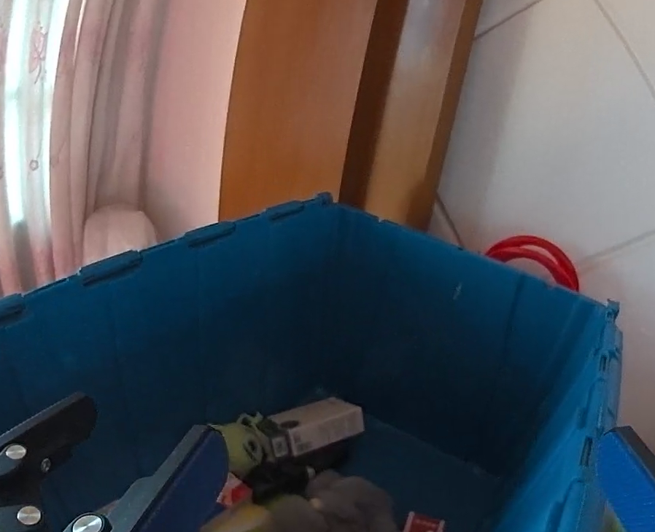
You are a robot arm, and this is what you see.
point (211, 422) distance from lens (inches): 19.7
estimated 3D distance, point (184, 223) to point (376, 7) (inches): 35.2
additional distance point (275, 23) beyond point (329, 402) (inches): 3.9
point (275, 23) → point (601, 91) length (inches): 21.3
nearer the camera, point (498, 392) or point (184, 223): point (498, 392)
